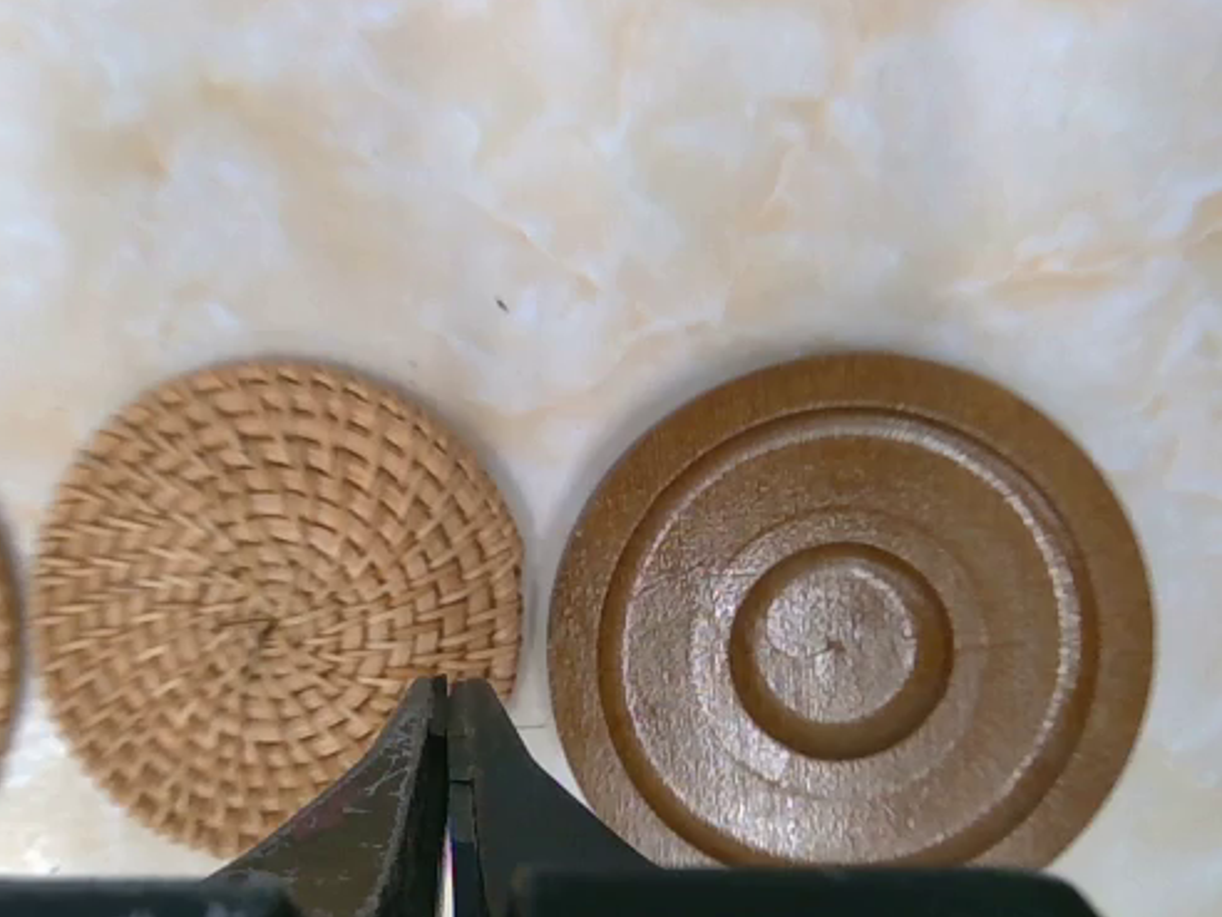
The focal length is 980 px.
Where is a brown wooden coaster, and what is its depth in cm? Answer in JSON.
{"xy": [850, 622], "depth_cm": 18.0}
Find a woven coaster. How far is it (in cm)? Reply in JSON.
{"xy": [274, 547], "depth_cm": 18.6}
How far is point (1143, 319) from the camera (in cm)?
17.7
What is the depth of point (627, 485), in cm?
17.8
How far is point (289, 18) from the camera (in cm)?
17.8
